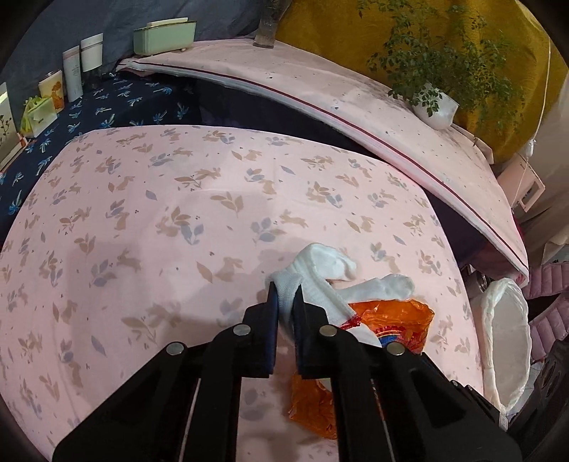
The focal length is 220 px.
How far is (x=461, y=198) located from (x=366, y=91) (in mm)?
441

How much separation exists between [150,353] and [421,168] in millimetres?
455

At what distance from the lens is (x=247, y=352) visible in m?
0.07

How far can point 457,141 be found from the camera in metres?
0.62

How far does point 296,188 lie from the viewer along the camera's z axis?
9.92 inches

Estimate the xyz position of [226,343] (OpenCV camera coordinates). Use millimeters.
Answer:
(-21, 41, 70)

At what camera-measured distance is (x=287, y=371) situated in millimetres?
139

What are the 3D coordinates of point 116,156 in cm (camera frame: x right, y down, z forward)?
(-23.5, -10.4, 22.5)

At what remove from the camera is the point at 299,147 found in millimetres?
306

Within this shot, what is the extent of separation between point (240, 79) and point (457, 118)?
0.94 metres

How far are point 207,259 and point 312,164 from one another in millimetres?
188

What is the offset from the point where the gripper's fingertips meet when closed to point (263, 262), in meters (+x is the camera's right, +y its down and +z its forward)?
(-0.019, -0.007, 0.058)

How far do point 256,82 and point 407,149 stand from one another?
31.4 cm

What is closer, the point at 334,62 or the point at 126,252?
the point at 126,252

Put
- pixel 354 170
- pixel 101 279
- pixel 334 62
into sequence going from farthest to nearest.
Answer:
1. pixel 334 62
2. pixel 354 170
3. pixel 101 279

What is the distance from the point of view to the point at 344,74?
2.089 feet

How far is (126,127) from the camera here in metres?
0.27

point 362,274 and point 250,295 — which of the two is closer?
point 250,295

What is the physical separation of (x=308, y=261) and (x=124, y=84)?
758 mm

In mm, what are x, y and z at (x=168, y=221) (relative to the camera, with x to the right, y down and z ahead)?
(-110, -9, 186)

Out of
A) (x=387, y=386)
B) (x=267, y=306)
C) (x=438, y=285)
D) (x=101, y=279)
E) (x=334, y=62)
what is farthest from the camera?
(x=334, y=62)

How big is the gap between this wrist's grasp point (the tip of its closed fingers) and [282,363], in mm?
66

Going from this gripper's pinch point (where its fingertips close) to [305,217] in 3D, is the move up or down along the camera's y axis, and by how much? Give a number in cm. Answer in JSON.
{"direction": "up", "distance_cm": 4.9}

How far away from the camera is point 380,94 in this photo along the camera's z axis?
58.2 centimetres

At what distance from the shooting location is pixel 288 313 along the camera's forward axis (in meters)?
0.11

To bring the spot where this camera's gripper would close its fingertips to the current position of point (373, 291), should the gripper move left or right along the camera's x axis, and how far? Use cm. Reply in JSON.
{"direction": "right", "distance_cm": 6.5}

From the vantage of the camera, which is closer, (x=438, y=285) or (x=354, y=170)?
(x=438, y=285)
